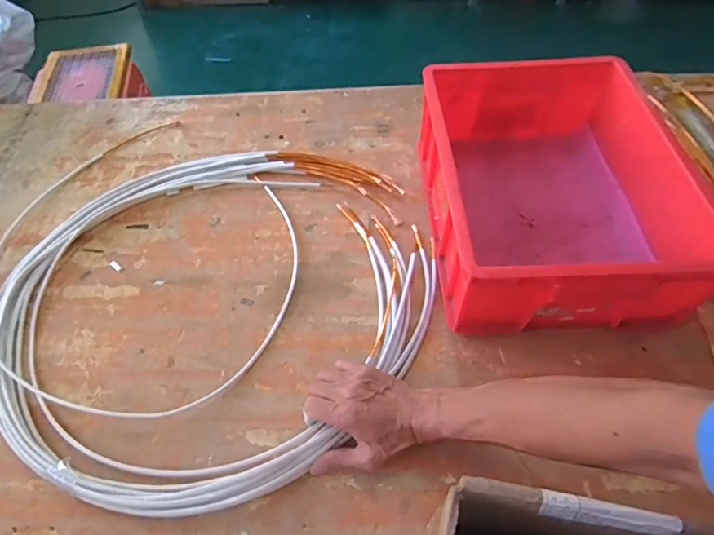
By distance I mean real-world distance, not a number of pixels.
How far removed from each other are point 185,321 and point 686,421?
21.65 inches

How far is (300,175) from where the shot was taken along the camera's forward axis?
2.639 ft

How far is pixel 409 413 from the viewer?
0.522 metres

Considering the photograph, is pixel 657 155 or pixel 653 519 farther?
pixel 657 155

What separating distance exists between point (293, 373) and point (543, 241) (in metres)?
0.415

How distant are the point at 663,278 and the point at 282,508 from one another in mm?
481

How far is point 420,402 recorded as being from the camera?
1.739 ft

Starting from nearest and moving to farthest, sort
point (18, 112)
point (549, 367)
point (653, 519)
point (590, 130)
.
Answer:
point (653, 519) < point (549, 367) < point (590, 130) < point (18, 112)

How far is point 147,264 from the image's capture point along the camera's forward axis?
2.290ft

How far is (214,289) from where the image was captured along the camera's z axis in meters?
0.674

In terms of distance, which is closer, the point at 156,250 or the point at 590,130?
the point at 156,250

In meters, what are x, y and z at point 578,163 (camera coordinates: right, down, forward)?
(0.358, -0.170, 0.806)

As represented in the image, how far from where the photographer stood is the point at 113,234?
737 mm

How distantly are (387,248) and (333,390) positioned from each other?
248 millimetres

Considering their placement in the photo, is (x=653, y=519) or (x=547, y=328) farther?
(x=547, y=328)

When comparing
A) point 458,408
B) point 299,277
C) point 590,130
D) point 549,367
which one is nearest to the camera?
point 458,408

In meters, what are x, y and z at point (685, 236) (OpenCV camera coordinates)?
(0.404, -0.038, 0.620)

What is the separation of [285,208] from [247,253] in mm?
104

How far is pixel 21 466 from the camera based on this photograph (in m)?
0.523

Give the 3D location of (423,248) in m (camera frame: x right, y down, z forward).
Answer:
(0.096, -0.028, 0.715)

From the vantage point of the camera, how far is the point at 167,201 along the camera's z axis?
30.73 inches

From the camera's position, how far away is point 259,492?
0.513 m

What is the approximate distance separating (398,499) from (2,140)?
95.8cm
